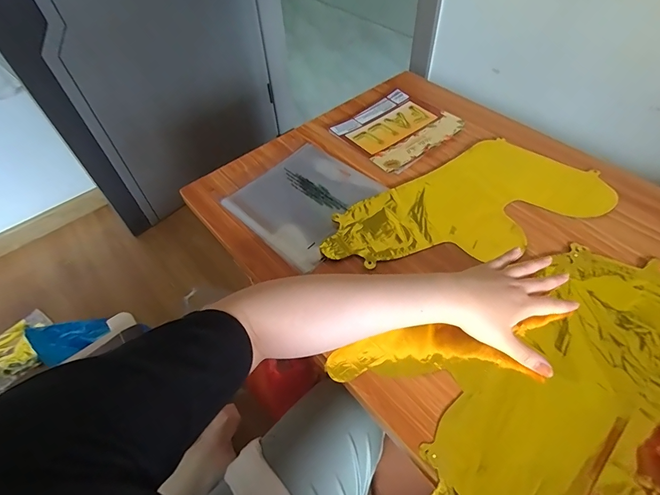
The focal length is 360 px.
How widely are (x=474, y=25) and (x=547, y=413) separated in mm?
778

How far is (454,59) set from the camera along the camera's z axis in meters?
0.852

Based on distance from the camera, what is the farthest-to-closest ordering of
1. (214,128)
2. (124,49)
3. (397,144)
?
(214,128), (124,49), (397,144)

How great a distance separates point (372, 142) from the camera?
0.644 meters

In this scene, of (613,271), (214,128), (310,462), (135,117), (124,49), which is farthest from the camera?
(214,128)

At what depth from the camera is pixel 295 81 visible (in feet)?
6.161

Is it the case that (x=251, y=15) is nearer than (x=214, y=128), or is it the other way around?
(x=251, y=15)

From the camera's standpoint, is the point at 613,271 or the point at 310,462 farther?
the point at 310,462

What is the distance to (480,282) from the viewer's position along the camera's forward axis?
411mm

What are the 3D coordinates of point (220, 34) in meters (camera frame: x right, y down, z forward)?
(-0.383, -0.745, 1.274)

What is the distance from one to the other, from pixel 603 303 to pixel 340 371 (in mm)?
332

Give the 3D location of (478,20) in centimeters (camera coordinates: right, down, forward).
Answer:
(31.9, -48.7, 77.9)

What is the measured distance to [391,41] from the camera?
192.8 centimetres

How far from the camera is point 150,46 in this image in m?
1.075

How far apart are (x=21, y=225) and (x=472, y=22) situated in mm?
1754

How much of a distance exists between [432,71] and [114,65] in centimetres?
90.6

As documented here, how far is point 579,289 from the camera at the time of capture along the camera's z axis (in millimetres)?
456

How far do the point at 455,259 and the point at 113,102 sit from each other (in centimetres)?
126.0

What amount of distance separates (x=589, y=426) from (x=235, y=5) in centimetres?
147.1

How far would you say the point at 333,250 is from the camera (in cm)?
50.7

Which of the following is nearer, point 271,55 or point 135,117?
point 135,117

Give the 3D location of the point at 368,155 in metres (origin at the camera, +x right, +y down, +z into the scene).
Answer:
(0.067, -0.161, 0.636)

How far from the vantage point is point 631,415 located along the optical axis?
36.7 cm
